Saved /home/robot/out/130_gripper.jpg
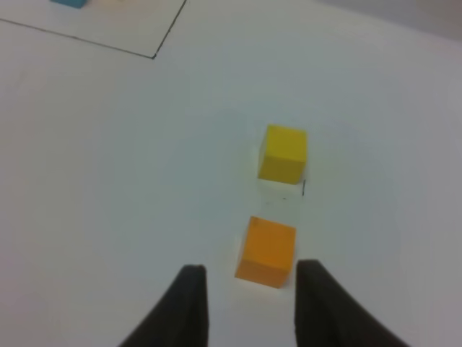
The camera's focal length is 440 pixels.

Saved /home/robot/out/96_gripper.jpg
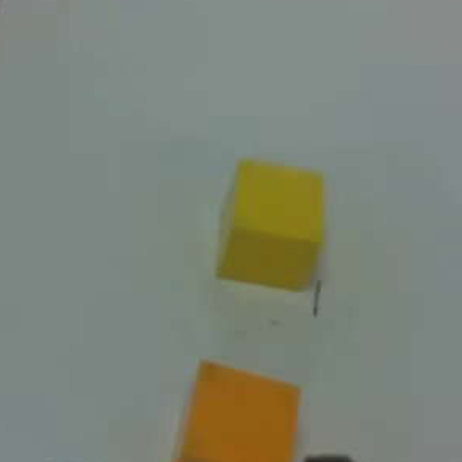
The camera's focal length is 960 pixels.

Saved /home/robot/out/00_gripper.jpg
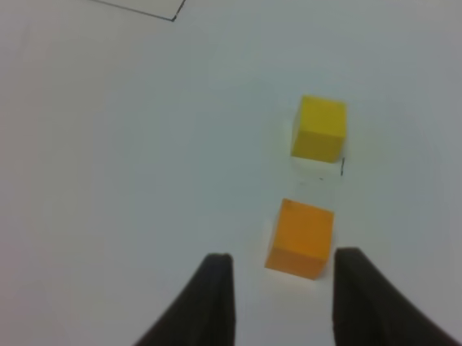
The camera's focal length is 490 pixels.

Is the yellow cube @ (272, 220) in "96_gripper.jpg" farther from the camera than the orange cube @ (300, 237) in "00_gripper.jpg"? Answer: yep
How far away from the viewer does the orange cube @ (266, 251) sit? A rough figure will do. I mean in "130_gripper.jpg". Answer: 14 inches
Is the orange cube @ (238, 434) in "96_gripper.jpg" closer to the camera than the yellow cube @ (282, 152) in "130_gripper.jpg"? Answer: yep
